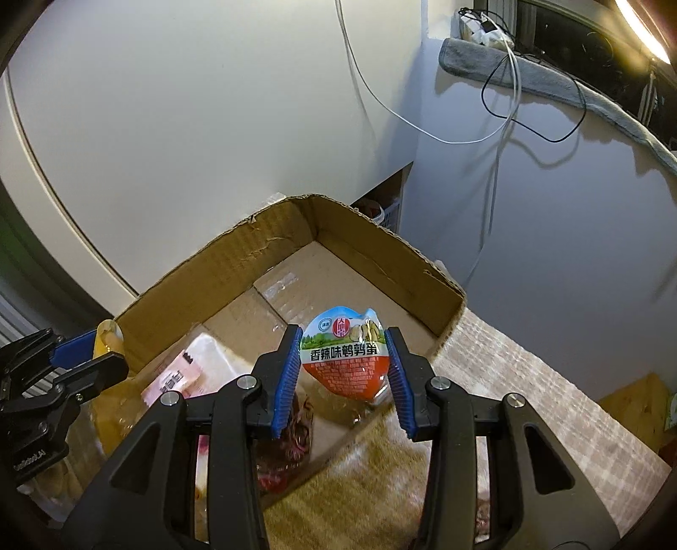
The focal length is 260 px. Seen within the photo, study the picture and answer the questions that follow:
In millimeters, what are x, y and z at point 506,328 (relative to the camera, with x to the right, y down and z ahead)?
(512, 190, 667)

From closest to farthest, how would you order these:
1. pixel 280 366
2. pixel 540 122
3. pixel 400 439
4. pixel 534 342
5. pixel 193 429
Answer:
pixel 193 429 → pixel 280 366 → pixel 400 439 → pixel 540 122 → pixel 534 342

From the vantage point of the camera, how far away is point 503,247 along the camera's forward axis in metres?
0.54

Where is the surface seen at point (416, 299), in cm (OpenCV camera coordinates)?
(5.8, 2.5, 19.1)

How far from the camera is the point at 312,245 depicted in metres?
0.26

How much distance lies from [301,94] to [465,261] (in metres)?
0.59

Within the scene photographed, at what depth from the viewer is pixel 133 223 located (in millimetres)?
209

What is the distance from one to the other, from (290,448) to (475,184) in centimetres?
58.6

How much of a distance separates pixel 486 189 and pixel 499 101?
0.20 m

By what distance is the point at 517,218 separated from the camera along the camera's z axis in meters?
0.47

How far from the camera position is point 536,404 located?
0.14 m

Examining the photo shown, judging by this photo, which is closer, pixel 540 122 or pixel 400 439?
pixel 400 439

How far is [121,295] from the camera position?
22.3cm

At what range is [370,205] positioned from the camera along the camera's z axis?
0.65 meters

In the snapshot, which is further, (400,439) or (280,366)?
(400,439)

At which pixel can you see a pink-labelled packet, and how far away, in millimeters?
[174,377], 132 millimeters

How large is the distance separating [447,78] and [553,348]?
0.76 metres

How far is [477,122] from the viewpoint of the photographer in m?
0.41
